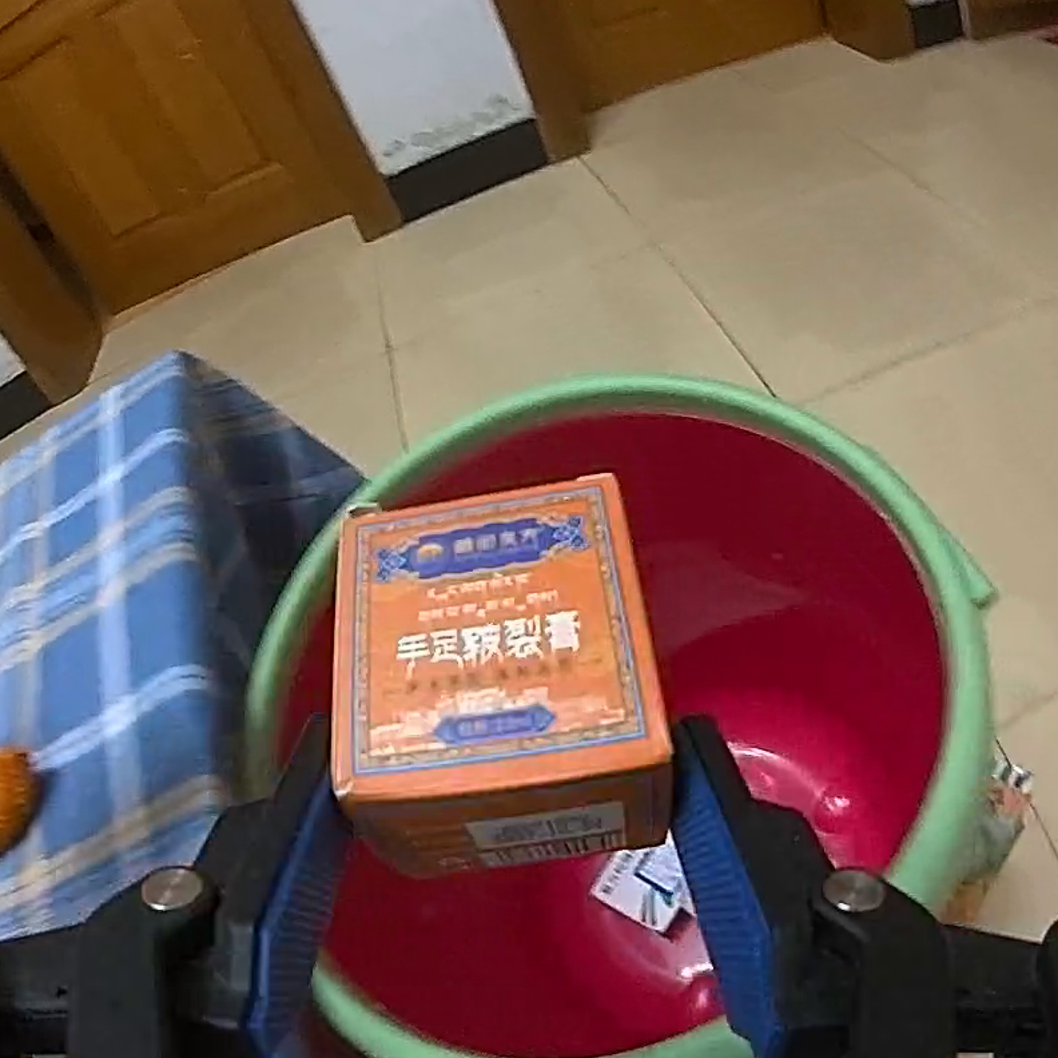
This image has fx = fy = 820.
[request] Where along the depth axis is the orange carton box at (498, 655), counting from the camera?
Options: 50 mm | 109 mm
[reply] 109 mm
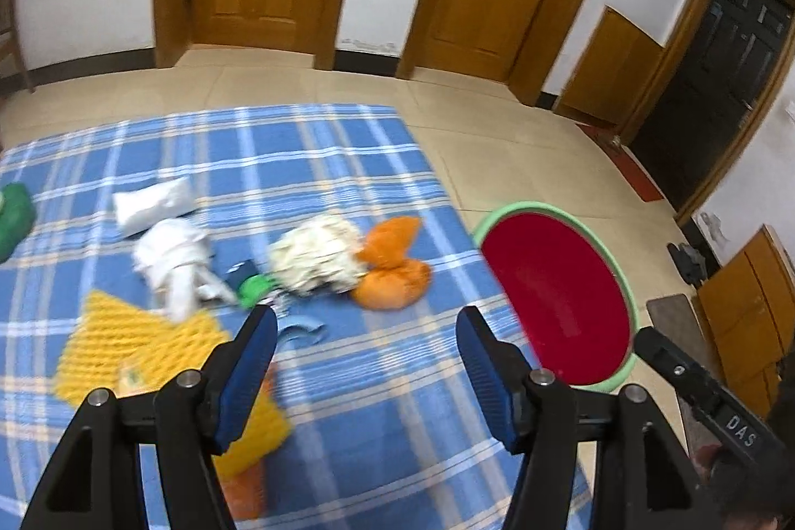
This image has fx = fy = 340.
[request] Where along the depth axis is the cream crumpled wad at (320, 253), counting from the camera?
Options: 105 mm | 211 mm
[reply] 211 mm
